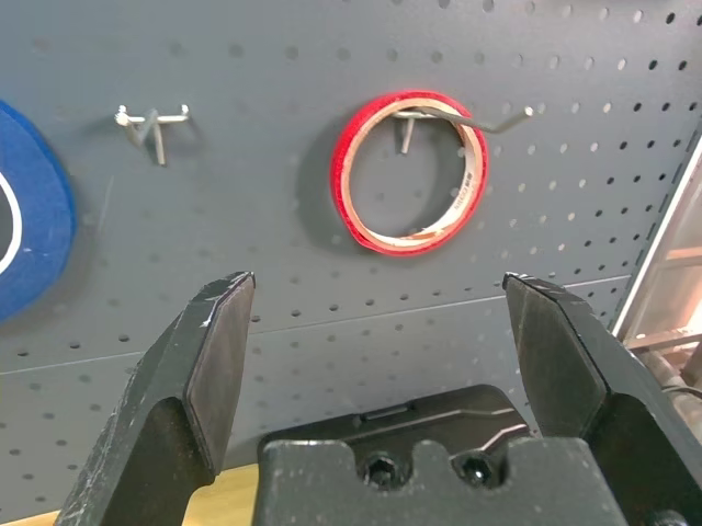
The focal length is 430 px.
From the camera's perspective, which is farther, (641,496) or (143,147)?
(143,147)

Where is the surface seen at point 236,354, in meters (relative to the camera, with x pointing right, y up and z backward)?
(-0.027, -0.023, -0.105)

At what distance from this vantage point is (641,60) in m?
0.258

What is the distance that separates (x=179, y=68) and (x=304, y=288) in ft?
0.436

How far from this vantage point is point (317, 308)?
0.269m

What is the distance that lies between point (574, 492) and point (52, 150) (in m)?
0.222

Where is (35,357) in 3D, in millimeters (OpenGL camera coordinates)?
(-167, -52, -229)

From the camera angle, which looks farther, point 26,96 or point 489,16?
point 489,16

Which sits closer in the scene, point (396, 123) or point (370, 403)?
point (396, 123)

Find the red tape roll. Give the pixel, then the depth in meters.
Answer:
(411, 174), 0.246 meters

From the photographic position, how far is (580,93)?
0.838ft

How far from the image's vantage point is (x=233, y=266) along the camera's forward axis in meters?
0.240

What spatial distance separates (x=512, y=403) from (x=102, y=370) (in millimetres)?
321

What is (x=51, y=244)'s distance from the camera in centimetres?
19.5

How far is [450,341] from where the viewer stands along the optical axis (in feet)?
1.049

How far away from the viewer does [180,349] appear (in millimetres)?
84

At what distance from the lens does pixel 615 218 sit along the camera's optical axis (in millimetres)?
313

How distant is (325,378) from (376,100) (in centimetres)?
18.4
